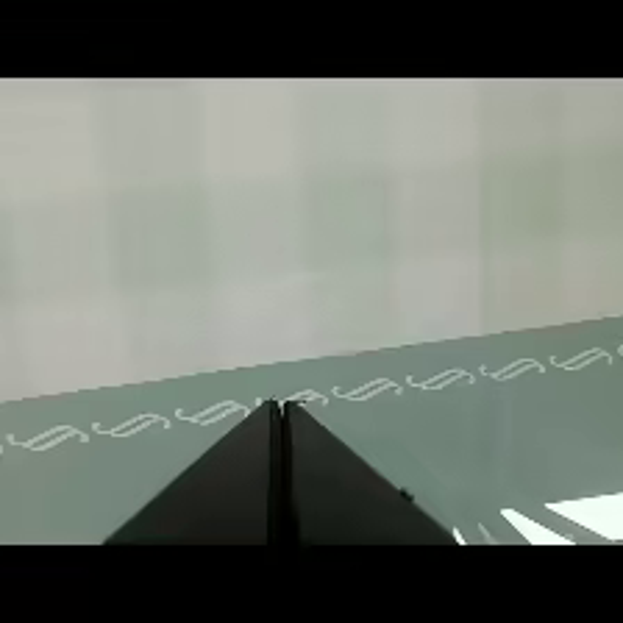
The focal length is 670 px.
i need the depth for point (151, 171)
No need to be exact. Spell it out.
Two hundred sixty-two millimetres
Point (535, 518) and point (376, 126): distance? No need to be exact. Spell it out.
Two hundred eight millimetres
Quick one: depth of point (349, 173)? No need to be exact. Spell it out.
Two hundred seventy-six millimetres
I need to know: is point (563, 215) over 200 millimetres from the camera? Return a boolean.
True
